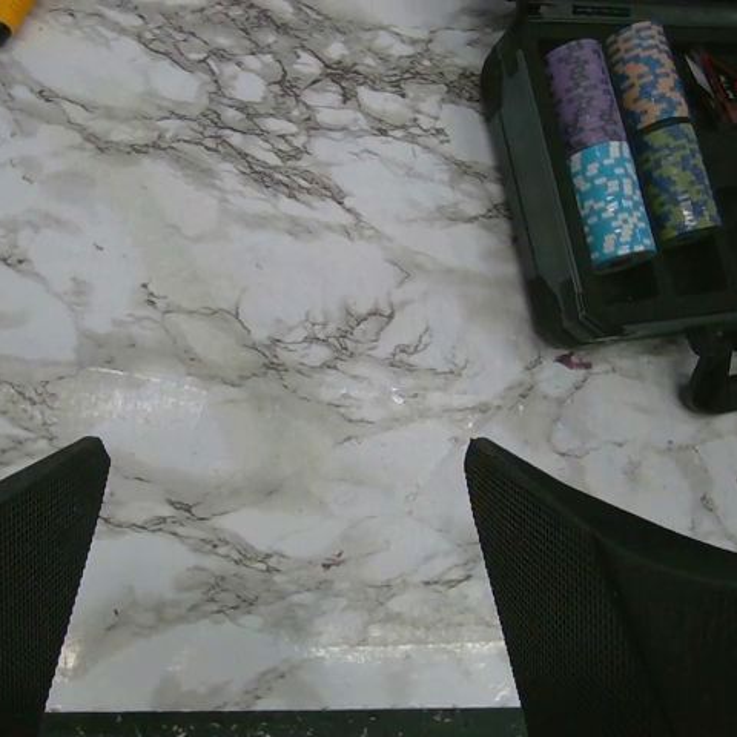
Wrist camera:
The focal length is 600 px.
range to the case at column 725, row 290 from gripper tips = 35 centimeters.
